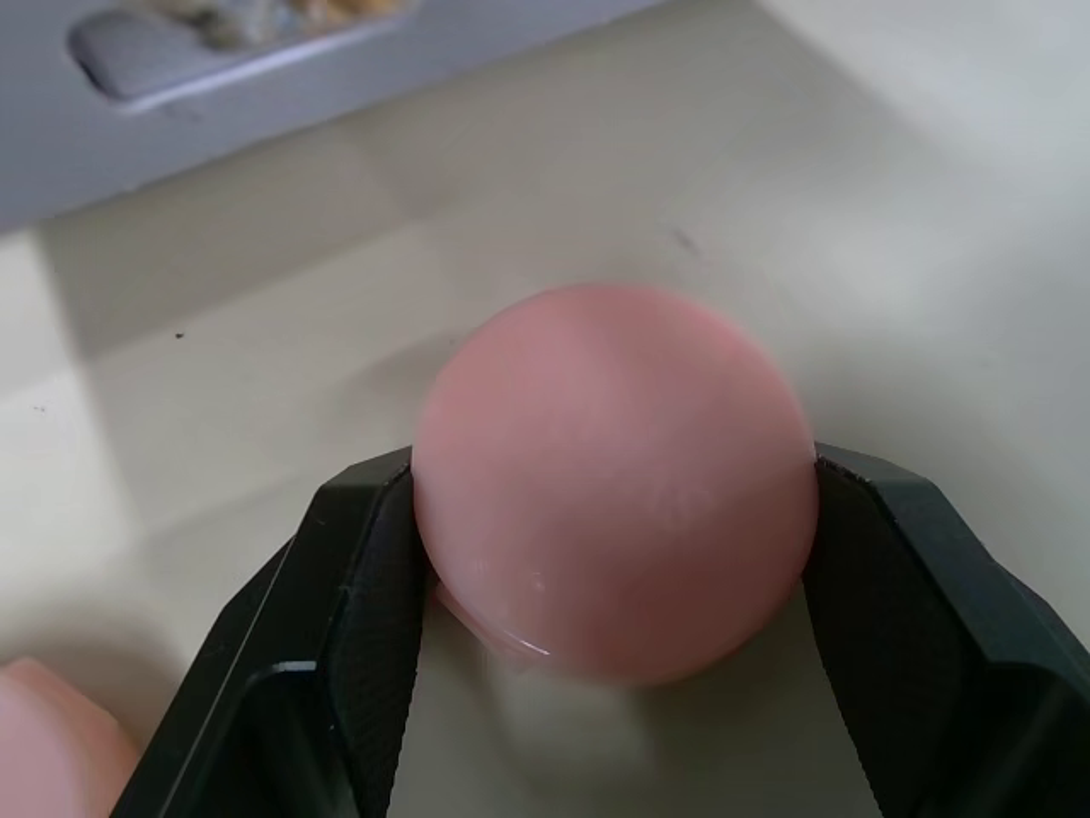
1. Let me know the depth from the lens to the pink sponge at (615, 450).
about 8.7 centimeters
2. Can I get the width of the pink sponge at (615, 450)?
about 5.4 centimeters
